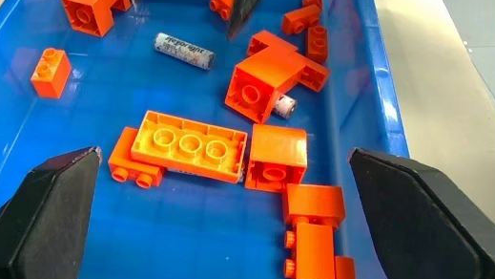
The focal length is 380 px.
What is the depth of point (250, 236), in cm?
20.0
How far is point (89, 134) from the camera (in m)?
0.24
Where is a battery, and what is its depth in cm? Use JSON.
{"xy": [170, 45], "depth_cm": 26.9}
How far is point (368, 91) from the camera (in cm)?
19.2
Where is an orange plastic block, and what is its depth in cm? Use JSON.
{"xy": [187, 145], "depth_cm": 21.0}
